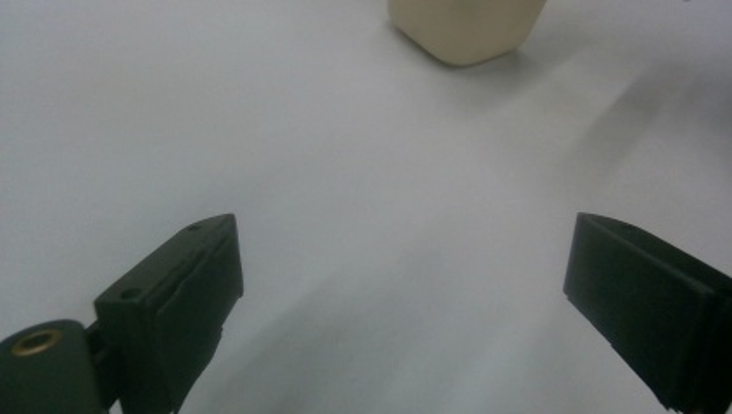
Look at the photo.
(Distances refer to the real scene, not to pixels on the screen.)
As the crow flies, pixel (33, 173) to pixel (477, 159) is 19.9 cm.
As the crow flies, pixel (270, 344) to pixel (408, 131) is 12.6 cm.
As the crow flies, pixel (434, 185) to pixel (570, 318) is 8.0 cm.
